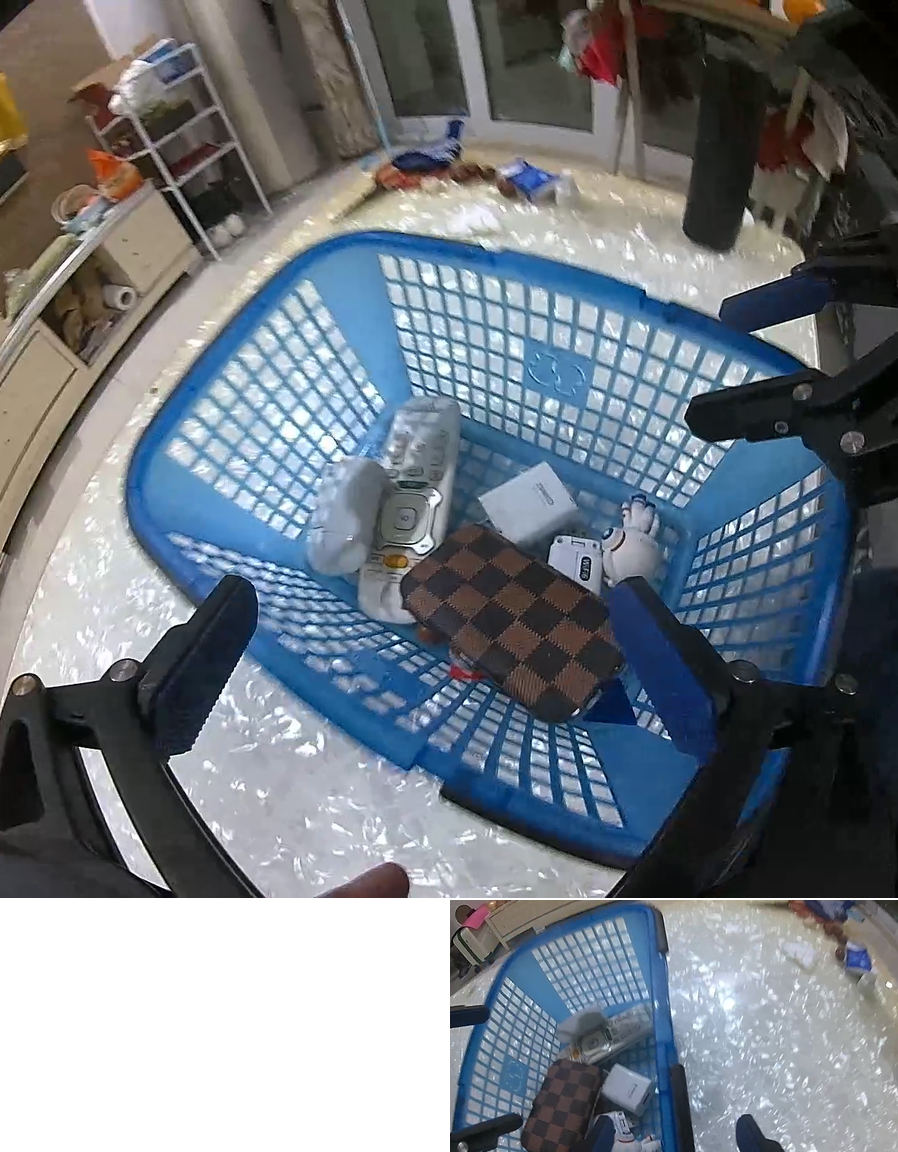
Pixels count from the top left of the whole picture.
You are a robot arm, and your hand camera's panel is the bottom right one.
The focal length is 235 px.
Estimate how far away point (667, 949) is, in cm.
15.1
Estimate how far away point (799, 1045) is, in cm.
25.4
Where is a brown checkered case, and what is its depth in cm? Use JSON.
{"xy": [564, 1107], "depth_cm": 19.7}
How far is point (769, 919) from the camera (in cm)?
36.1
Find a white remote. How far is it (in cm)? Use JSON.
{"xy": [613, 1035], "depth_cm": 25.5}
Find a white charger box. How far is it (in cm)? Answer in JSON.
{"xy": [628, 1090], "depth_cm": 22.4}
